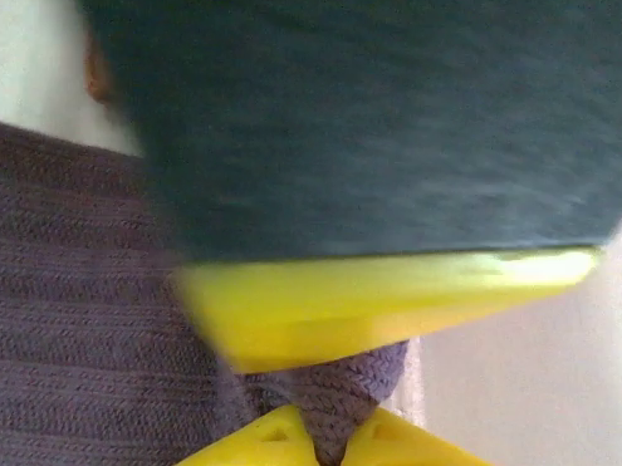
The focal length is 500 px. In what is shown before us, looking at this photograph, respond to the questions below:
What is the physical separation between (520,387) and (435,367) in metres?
0.024

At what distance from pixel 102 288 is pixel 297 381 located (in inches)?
2.14

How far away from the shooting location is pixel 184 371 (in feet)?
0.349

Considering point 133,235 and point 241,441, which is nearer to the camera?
point 241,441

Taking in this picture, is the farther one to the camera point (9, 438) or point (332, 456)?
point (9, 438)

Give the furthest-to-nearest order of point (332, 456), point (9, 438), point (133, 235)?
point (133, 235) → point (9, 438) → point (332, 456)

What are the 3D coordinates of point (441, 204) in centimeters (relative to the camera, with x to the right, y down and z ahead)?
(0.9, -0.2, 3.3)

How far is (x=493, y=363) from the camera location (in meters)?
0.124

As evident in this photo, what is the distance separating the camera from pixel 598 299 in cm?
13.9

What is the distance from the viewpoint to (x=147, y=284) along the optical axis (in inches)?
4.42

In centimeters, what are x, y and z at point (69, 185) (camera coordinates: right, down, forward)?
(-5.6, -1.1, 11.7)

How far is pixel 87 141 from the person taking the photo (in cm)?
12.3

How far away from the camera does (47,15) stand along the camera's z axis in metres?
0.134

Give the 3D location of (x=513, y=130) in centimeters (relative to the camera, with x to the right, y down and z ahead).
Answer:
(1.3, -0.7, 3.2)

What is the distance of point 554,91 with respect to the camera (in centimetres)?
3.1

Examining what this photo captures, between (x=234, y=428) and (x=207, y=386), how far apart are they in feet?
0.036

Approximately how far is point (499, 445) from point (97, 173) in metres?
0.117

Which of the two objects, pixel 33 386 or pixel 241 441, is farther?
pixel 33 386

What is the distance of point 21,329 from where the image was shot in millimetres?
103

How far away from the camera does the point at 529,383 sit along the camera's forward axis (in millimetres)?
124

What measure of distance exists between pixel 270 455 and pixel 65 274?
0.065 meters

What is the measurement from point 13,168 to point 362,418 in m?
0.096

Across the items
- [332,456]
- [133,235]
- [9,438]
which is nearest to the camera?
[332,456]
